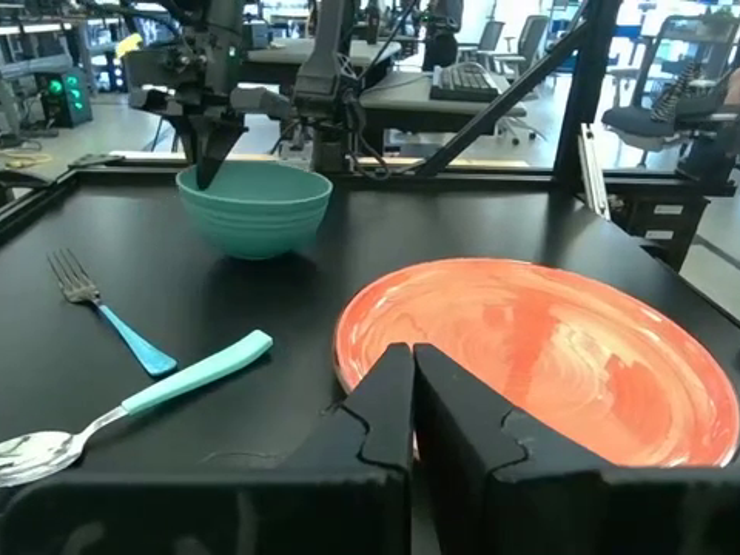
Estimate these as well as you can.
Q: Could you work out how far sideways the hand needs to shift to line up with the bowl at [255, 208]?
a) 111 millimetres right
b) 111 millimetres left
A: b) 111 millimetres left
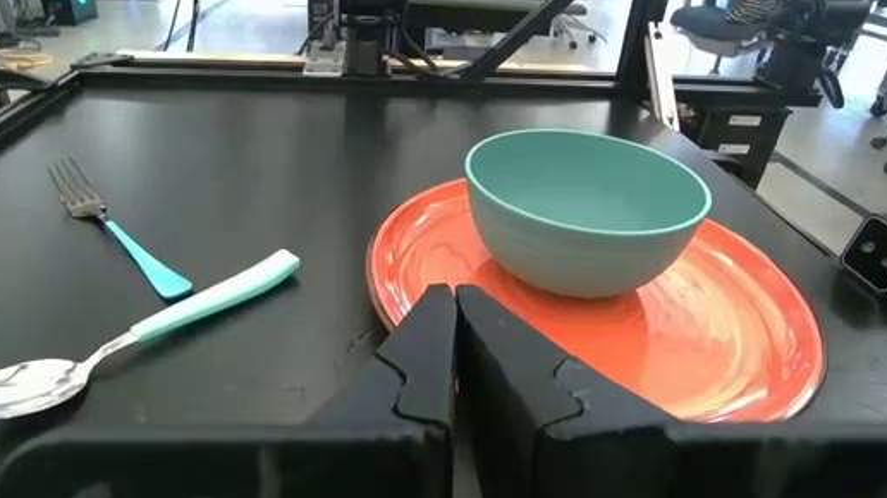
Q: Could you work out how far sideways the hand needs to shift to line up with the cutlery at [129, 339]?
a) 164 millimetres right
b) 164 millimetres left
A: b) 164 millimetres left
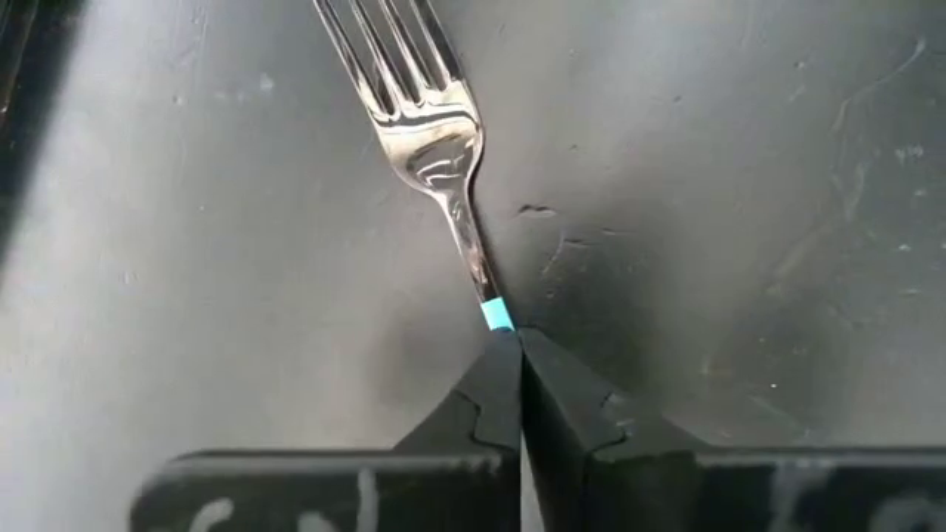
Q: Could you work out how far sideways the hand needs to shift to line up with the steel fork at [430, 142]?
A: 19 millimetres left.
